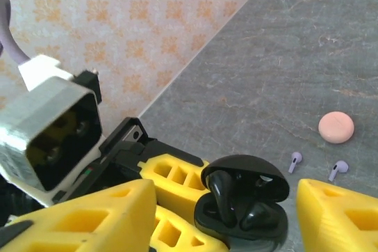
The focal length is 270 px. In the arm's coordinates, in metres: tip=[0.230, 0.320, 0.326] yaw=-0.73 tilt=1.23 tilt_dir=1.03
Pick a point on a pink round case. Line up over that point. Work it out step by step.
Pink round case: pixel (336, 127)
Going straight down, the gripper lands at: (279, 229)
Offset right in the image ≈ 0.033 m
Offset up in the image ≈ 0.185 m
Image right, in the arm's axes = (cos(yaw), sin(yaw)) = (cos(-0.73), sin(-0.73)) = (0.745, -0.667)
Image up, in the arm's axes = (-sin(yaw), cos(yaw)) = (0.667, 0.745)
Move = offset right · image right + offset up · image up = 0.033 · (0.745, -0.667) + 0.185 · (0.667, 0.745) = (0.148, 0.116) m
Goal = tip + move = (0.230, 0.320) + (0.148, 0.116) = (0.378, 0.436) m
Length of the move = √(0.148² + 0.116²) = 0.188 m
Lined up before the move (within 0.02 m)? 0.188 ≥ 0.02, so no
